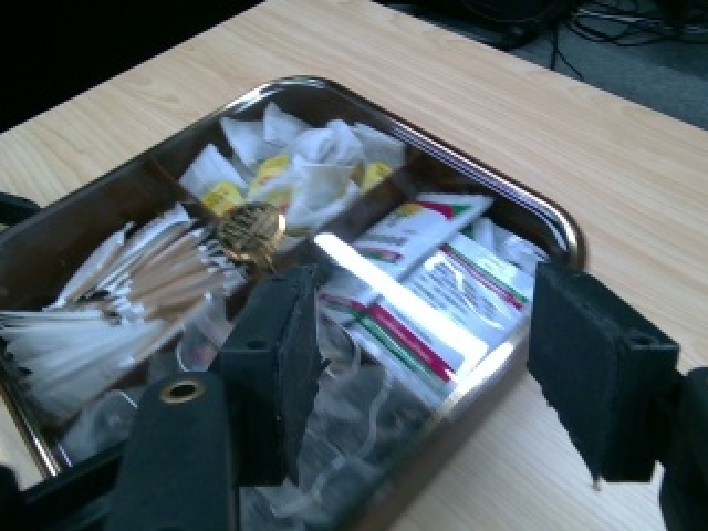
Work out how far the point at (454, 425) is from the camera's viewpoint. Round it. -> around 0.19 m
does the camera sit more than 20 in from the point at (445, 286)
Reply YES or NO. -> NO
